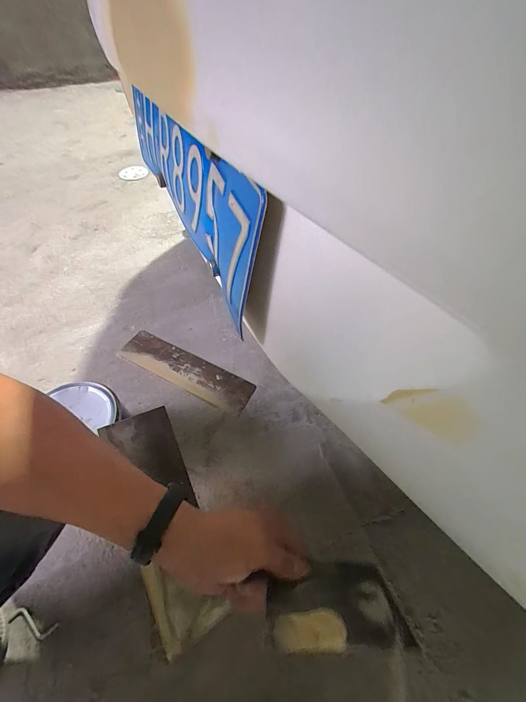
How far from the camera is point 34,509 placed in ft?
0.79

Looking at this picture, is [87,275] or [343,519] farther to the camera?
[87,275]

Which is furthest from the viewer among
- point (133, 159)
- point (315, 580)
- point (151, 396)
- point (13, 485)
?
point (133, 159)

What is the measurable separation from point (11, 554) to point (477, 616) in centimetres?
59.5

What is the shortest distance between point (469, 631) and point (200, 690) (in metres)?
0.39

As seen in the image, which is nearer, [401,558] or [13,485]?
[13,485]

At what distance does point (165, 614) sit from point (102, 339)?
0.56 metres

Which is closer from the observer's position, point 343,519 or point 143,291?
point 343,519

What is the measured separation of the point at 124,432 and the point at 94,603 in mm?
265

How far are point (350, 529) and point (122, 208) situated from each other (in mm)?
1181

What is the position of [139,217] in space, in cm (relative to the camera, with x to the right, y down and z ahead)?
(-43.4, -47.0, 104.8)

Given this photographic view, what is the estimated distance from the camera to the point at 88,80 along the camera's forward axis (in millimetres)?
1783

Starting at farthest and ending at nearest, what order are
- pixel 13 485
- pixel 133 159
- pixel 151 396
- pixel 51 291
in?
1. pixel 133 159
2. pixel 51 291
3. pixel 151 396
4. pixel 13 485

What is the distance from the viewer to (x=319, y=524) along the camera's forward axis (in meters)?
0.52

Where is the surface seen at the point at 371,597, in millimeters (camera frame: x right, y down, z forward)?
(103, 235, 284)

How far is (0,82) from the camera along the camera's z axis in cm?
141.3

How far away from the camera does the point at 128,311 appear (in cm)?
79.3

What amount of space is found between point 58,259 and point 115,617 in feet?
2.94

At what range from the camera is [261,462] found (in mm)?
578

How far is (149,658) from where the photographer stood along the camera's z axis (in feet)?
1.37

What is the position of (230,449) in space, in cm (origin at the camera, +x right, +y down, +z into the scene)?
(-6.5, 19.5, 59.2)

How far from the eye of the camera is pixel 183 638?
1.336 feet

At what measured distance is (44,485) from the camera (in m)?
0.24
